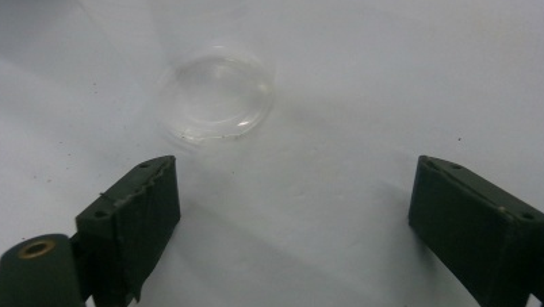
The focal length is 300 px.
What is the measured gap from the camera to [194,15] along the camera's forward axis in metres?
0.152

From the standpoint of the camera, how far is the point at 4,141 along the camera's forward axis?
0.115 metres

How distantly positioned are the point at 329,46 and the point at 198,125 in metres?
0.074

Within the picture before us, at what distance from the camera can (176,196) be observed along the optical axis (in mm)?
98

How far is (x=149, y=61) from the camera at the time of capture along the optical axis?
5.35 inches

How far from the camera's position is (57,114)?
0.121m

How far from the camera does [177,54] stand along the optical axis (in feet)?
0.453

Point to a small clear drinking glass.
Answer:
[217,95]

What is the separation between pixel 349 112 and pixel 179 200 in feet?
0.251

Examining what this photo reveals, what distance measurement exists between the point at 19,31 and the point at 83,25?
0.102 ft

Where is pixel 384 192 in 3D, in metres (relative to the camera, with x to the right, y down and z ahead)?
(0.041, 0.014, 0.108)

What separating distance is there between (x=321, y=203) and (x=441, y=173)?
0.137ft

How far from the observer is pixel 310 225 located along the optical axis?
0.335ft

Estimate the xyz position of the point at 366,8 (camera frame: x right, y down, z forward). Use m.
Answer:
(0.050, -0.077, 0.156)

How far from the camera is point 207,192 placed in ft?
0.350

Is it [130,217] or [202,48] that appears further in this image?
[202,48]

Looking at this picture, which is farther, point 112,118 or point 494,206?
point 112,118

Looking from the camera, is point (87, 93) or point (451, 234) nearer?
point (451, 234)
